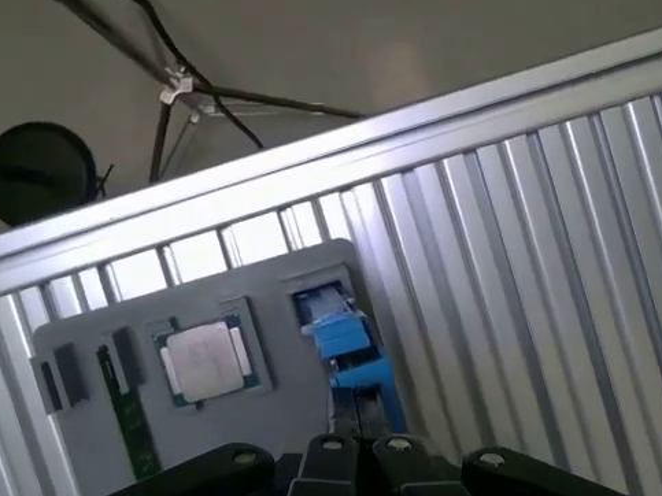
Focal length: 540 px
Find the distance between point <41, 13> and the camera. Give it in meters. Estimated at 1.104m.
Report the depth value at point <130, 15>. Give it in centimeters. It's about 110.7cm away.
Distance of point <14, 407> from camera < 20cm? No
